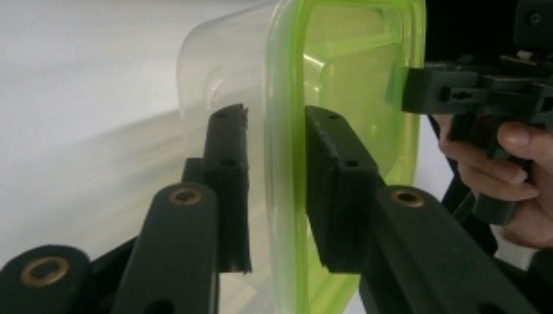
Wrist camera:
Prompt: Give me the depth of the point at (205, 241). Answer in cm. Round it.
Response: 6 centimetres

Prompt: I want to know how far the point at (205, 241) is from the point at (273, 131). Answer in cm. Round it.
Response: 5 centimetres

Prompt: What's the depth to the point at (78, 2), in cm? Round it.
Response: 16 centimetres

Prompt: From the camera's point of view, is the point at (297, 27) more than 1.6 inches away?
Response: yes

